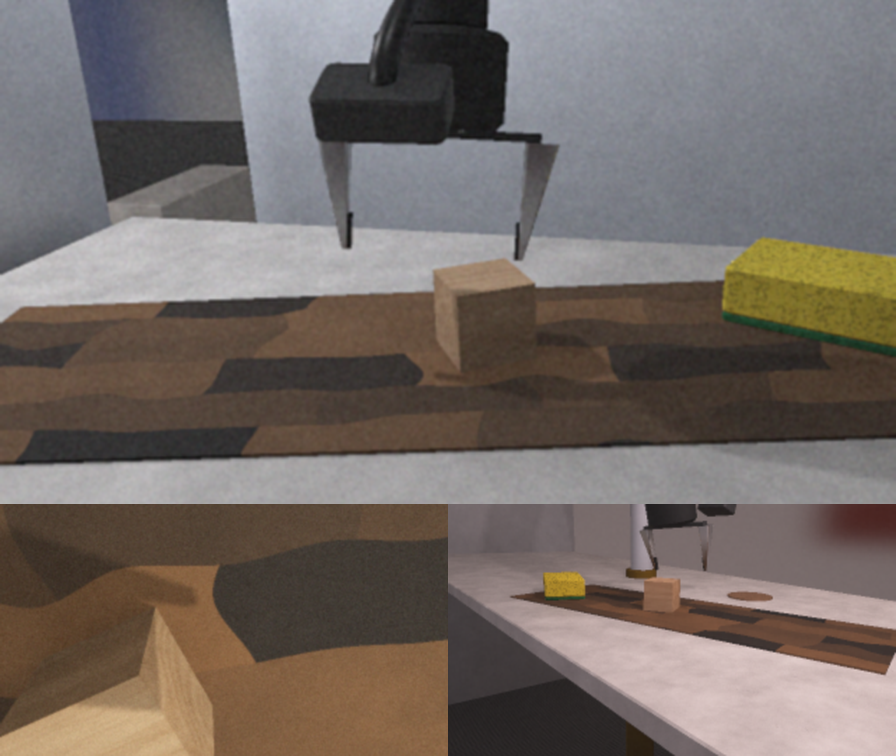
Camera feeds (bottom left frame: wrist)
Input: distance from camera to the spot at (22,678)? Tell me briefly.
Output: Measured from the camera, the spot at (22,678) is 19.0 cm away.
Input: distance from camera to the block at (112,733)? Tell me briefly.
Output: Measured from the camera, the block at (112,733) is 14.1 cm away.
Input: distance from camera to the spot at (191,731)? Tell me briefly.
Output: Measured from the camera, the spot at (191,731) is 15.8 cm away.
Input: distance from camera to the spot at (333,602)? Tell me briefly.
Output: Measured from the camera, the spot at (333,602) is 18.2 cm away.
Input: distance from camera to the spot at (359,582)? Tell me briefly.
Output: Measured from the camera, the spot at (359,582) is 17.8 cm away.
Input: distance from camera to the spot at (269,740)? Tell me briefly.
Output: Measured from the camera, the spot at (269,740) is 21.0 cm away.
